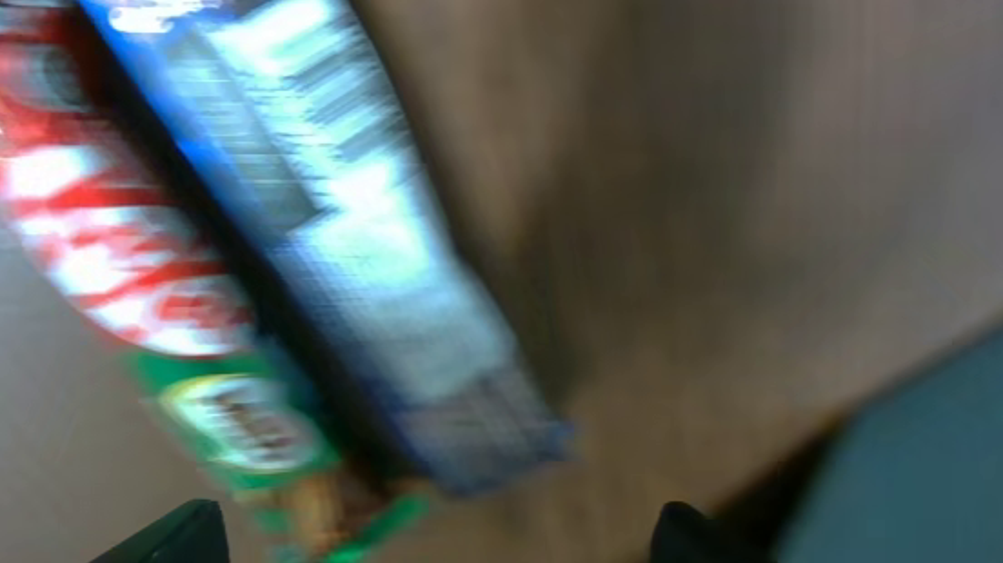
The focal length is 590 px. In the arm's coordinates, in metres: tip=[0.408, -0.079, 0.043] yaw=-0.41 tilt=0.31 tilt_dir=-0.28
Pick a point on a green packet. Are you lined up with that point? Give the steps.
Green packet: pixel (244, 424)
Where the gripper would land: (382, 425)
Gap right in the picture ~ -0.027 m
Gap up in the picture ~ 0.007 m
Picture right, in the arm's axes = (cos(yaw), sin(yaw)) = (cos(-0.41), sin(-0.41)) = (0.917, -0.399)
Picture up, in the arm's axes = (-sin(yaw), cos(yaw)) = (0.399, 0.917)
Move = gap right * picture right + gap up * picture up = -0.027 * (0.917, -0.399) + 0.007 * (0.399, 0.917) = (-0.022, 0.017) m
New position = tip + move = (0.408, -0.079) + (-0.022, 0.017) = (0.386, -0.062) m
Length of the move = sqrt((-0.022)**2 + 0.017**2) = 0.028 m
Lined up (within 0.02 m)? 0.028 >= 0.02, so no
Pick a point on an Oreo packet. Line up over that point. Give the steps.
Oreo packet: pixel (257, 80)
Where the gripper would land: (382, 425)
Gap right in the picture ~ -0.018 m
Gap up in the picture ~ 0.066 m
Picture right, in the arm's axes = (cos(yaw), sin(yaw)) = (cos(-0.41), sin(-0.41)) = (0.917, -0.399)
Picture up, in the arm's axes = (-sin(yaw), cos(yaw)) = (0.399, 0.917)
Move = gap right * picture right + gap up * picture up = -0.018 * (0.917, -0.399) + 0.066 * (0.399, 0.917) = (0.010, 0.068) m
New position = tip + move = (0.408, -0.079) + (0.010, 0.068) = (0.418, -0.011) m
Length of the move = sqrt(0.010**2 + 0.068**2) = 0.069 m
Lined up to begin with (within 0.02 m)? 0.069 >= 0.02, so no
